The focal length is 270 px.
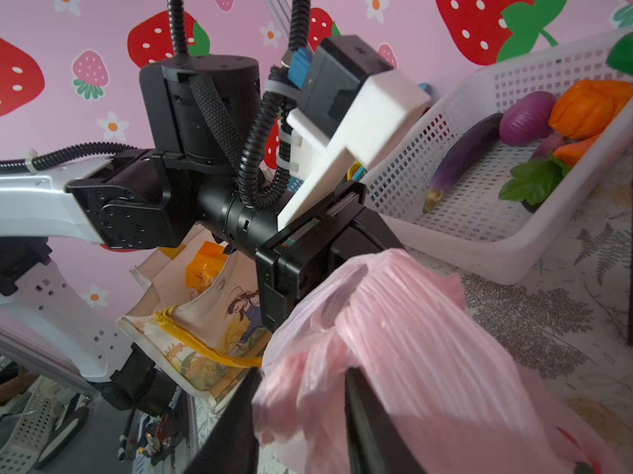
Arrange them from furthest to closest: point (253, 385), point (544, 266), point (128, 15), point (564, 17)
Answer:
point (128, 15) > point (564, 17) > point (544, 266) > point (253, 385)

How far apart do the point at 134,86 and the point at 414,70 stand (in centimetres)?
65.0

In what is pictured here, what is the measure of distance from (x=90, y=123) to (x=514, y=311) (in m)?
0.85

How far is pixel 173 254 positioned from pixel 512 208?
0.55 m

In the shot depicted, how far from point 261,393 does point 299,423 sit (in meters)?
0.01

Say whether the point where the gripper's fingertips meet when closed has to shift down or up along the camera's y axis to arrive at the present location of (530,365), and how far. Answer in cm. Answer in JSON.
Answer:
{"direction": "down", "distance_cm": 6.3}

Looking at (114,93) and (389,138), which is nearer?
(389,138)

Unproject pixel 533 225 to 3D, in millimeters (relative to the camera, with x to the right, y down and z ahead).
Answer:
(179, -9, 229)

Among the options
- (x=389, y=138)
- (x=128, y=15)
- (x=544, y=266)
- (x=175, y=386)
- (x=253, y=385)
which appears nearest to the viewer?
(x=253, y=385)

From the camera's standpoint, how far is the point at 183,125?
16.5cm

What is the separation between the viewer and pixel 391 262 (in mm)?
97

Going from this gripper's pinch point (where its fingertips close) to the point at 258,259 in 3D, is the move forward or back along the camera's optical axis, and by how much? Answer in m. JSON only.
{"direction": "forward", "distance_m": 0.043}

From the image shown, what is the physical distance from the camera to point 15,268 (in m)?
0.29

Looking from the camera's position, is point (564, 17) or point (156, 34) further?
point (156, 34)

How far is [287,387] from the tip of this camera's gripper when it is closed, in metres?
0.01

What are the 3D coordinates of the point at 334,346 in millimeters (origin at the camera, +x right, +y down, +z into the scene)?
(5, 33, 86)

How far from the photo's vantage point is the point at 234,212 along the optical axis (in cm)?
18.6

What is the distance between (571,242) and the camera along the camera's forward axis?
0.31m

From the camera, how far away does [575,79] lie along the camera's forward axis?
15.08 inches

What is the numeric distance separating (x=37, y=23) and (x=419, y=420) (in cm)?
87.1

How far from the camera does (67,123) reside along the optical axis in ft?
1.85

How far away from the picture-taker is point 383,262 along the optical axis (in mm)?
98

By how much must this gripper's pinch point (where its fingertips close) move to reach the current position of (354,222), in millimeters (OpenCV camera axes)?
(28, -56, 63)

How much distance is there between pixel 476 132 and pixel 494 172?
75 millimetres

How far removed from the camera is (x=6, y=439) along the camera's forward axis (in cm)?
60.9

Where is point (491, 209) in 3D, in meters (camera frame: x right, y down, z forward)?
(0.247, -0.037, 0.390)
